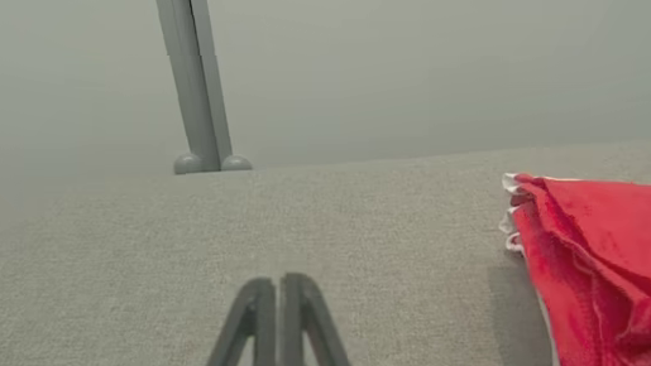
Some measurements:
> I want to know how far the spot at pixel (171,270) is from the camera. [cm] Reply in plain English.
Looks like 36.0 centimetres.
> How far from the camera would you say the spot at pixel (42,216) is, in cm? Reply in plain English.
Its depth is about 44.4 centimetres.
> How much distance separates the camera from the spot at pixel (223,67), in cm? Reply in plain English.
Roughly 75.2 centimetres from the viewpoint.
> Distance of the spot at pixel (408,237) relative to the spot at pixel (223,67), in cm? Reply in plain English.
Straight line: 44.5 centimetres.
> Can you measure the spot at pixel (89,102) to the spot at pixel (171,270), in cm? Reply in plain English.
Estimated: 50.2 centimetres.
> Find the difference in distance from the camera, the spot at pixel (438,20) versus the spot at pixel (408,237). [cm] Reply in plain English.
Roughly 34.1 centimetres farther from the camera.
